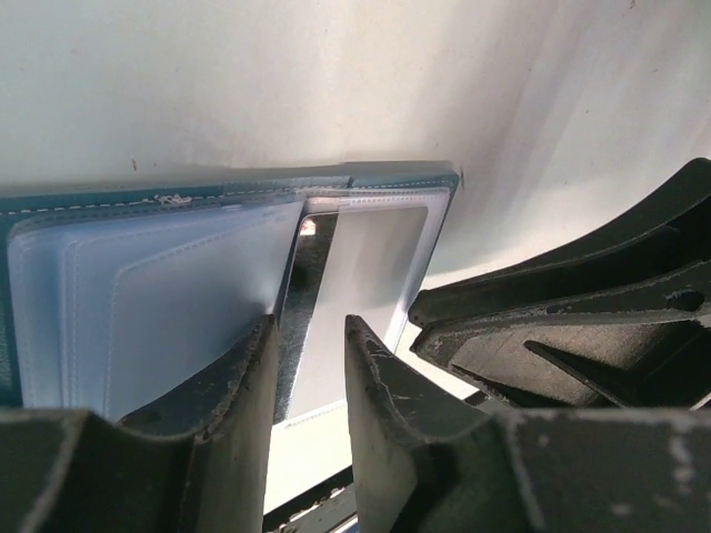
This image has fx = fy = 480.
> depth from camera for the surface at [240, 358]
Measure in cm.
It's roughly 10.3 centimeters from the lens.
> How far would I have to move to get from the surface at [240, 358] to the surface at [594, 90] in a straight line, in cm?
It's about 22.0 centimeters.
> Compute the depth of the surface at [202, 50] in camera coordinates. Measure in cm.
Around 9.7 centimeters.
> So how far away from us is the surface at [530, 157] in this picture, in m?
I'd estimate 0.227 meters.
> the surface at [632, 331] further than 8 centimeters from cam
Yep
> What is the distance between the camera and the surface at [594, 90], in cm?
The camera is 23.8 centimeters from the surface at [594, 90].
